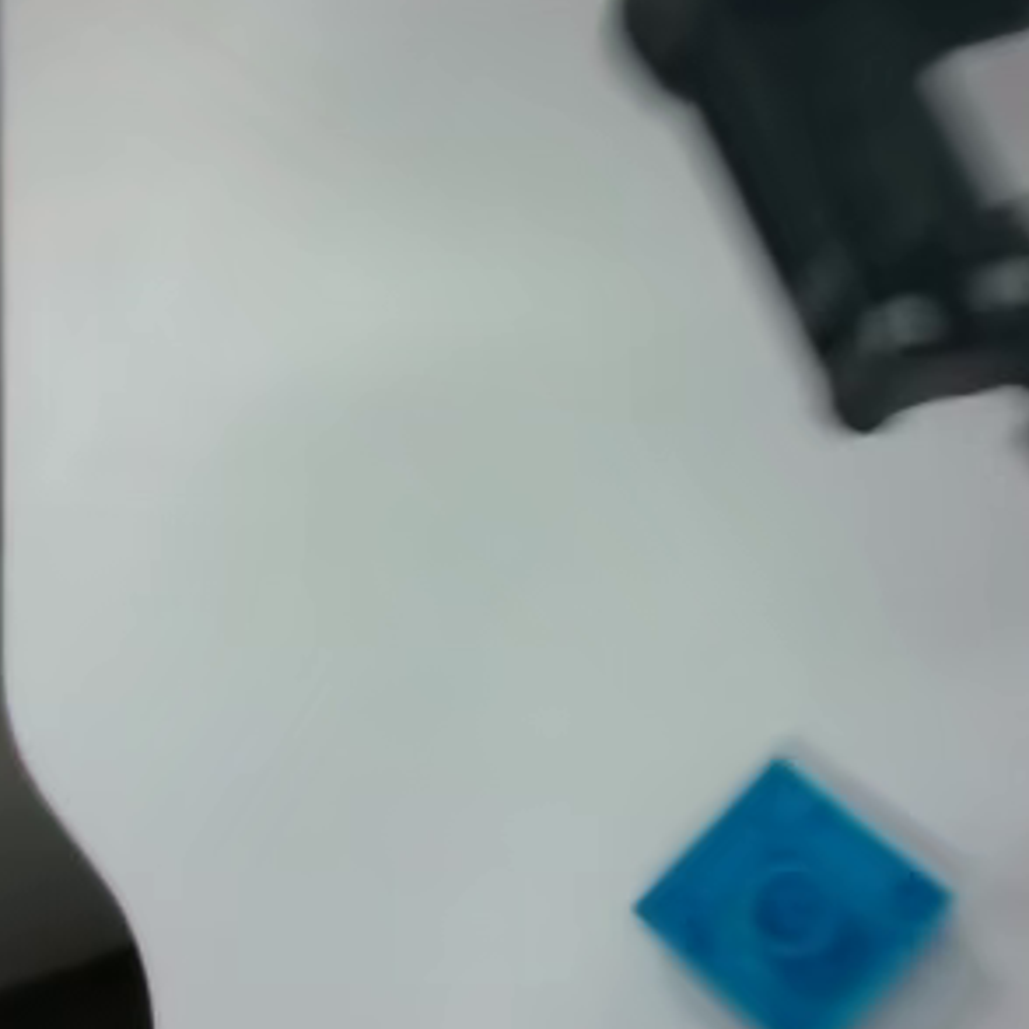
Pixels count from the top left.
Input: For this image, determine the depth of the blue square block at x=789, y=908. [inches] Leave out the unit.
Output: 11
